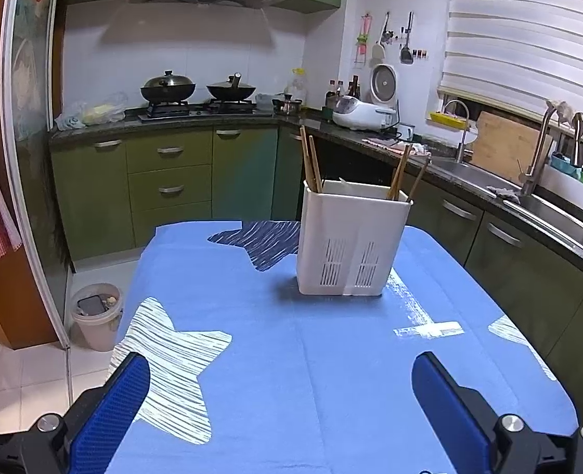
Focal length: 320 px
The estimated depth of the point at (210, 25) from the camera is 1.81 m.
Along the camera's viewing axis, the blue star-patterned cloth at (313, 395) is 0.31 m out.
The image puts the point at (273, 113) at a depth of 2.01 m.
